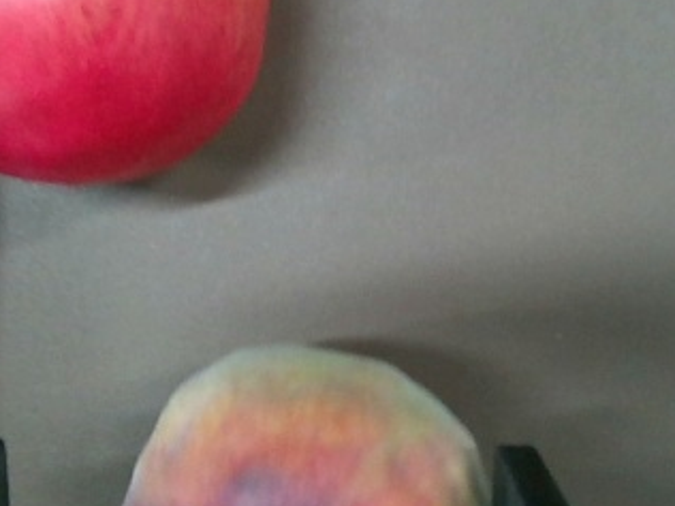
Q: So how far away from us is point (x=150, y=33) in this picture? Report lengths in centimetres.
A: The depth of point (x=150, y=33) is 13.6 centimeters.
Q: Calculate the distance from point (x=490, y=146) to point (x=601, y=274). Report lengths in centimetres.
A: The 3D distance between point (x=490, y=146) and point (x=601, y=274) comes to 3.9 centimeters.
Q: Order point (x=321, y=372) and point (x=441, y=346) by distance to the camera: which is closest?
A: Of point (x=441, y=346) and point (x=321, y=372), the one nearer the lens is point (x=321, y=372).
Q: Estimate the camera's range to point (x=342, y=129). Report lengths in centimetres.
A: Along the camera's viewing axis, point (x=342, y=129) is 19.5 centimeters out.
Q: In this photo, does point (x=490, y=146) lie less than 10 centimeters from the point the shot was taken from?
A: no
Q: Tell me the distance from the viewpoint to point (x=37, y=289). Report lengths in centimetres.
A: Judging by eye, point (x=37, y=289) is 20.3 centimeters from the camera.
